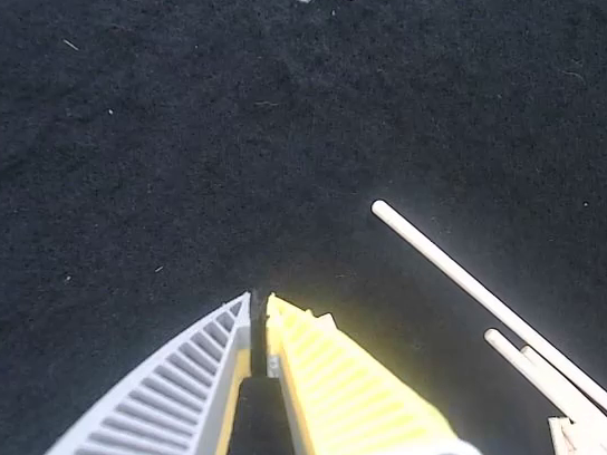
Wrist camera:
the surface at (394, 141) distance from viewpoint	0.207 m
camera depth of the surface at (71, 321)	0.159 m
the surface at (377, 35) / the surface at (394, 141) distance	0.048 m
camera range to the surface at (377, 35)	0.217 m
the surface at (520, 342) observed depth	0.201 m
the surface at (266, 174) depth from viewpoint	0.188 m
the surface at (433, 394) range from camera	0.186 m
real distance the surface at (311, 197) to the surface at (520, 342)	0.101 m
